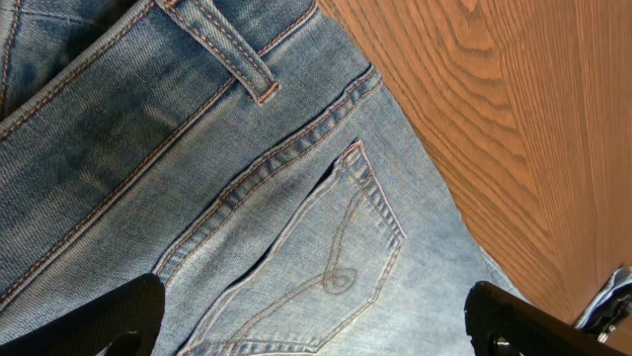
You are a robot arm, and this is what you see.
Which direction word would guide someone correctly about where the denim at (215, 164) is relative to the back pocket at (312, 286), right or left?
left
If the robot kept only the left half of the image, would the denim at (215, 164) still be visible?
yes
